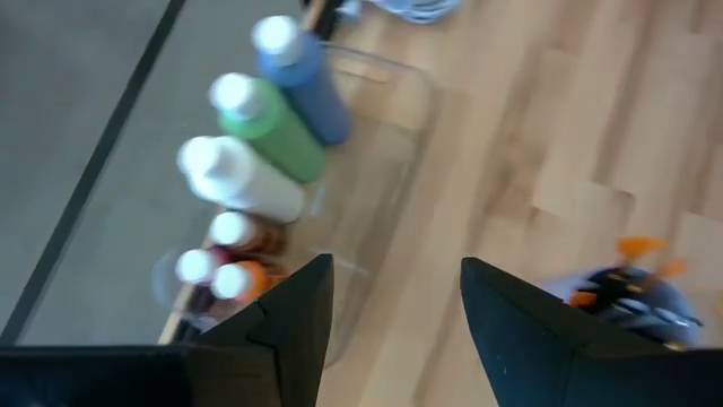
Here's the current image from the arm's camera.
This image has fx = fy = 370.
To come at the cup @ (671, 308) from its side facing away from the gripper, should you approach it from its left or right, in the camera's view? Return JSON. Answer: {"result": "right"}
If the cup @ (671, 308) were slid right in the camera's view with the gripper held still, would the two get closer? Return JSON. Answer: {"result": "no"}
